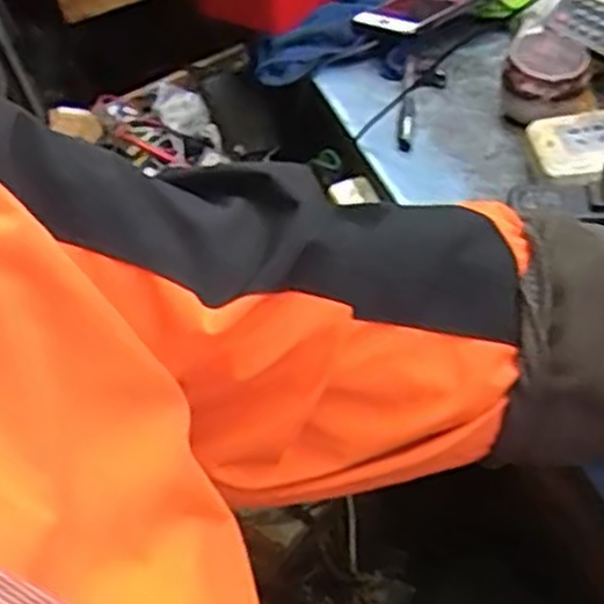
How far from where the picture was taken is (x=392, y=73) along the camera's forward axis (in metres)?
0.76

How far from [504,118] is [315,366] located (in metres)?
0.46

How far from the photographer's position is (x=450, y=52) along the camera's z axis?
0.79 m

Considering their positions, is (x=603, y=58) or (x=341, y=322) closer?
(x=341, y=322)

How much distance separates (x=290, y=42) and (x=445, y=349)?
566mm

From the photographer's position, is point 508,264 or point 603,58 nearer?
point 508,264

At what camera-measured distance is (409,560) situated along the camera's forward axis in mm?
1215

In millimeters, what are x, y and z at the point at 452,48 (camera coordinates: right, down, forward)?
(142, -240, 802)

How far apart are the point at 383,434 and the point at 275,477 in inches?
1.87

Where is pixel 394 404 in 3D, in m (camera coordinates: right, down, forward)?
(0.037, 0.041, 0.330)

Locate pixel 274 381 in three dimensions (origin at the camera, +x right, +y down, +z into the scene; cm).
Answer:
(-1.0, 2.9, 29.9)

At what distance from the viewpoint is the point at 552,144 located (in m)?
0.61

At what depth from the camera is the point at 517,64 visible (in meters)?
0.66

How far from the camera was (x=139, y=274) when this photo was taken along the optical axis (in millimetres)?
259

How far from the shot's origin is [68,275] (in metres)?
0.23

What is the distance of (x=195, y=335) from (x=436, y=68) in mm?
549

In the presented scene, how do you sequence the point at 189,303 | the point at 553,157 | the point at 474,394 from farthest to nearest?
the point at 553,157
the point at 474,394
the point at 189,303

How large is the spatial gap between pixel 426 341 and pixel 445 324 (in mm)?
12

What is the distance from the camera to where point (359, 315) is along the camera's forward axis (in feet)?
1.02

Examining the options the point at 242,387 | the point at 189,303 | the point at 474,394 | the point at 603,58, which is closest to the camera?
the point at 189,303

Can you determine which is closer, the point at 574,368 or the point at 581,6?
the point at 574,368

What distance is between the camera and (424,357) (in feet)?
1.07

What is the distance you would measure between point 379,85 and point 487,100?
9.5 centimetres
